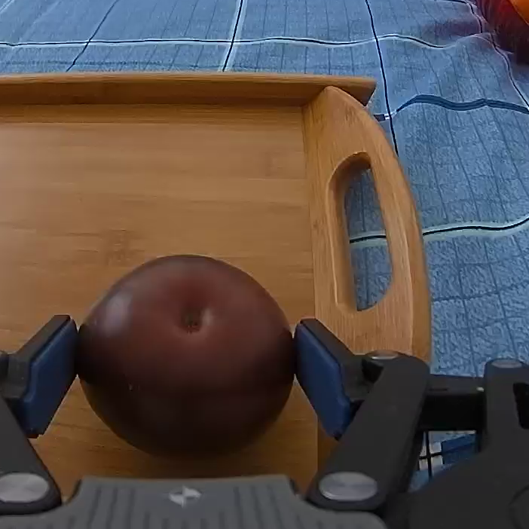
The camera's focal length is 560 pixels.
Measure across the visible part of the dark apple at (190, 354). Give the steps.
Real span ≈ 4.9 cm
Edges: (115, 431), (260, 285)
Apparent span = √((260 - 115)² + (431 - 285)²) = 206 px
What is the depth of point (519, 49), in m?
0.366
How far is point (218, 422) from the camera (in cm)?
11.7
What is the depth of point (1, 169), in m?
0.289
